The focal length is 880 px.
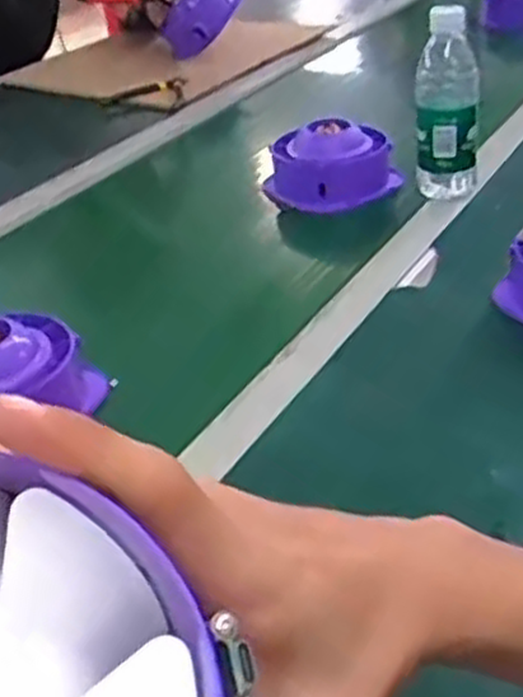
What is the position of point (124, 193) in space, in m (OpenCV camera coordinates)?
(-0.235, -0.264, 1.503)

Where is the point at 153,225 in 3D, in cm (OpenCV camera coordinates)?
(-19.2, -21.8, 156.2)

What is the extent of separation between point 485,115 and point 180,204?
0.557 m

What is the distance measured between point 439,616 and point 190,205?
1.343 meters

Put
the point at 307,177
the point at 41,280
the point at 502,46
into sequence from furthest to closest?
the point at 41,280 → the point at 502,46 → the point at 307,177

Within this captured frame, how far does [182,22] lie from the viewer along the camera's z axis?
1334 mm

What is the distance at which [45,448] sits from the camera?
186 millimetres

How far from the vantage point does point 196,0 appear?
131.8 centimetres

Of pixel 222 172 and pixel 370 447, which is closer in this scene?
pixel 370 447

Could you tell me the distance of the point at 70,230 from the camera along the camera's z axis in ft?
5.103

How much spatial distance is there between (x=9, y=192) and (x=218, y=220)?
0.508m

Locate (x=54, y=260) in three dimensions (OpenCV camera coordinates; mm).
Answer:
(-374, -160, 1596)

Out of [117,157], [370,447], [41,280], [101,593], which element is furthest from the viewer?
[41,280]

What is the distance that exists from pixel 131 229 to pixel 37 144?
470 millimetres

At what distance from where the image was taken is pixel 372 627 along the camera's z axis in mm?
254

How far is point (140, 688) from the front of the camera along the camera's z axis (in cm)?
19.1

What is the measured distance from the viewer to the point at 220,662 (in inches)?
7.33

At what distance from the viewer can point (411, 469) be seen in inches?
21.65

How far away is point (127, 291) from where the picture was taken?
1686mm

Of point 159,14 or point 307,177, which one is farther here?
point 159,14

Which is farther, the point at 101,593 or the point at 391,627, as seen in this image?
the point at 391,627

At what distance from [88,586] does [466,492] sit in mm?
371

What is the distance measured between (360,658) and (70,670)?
0.088 m
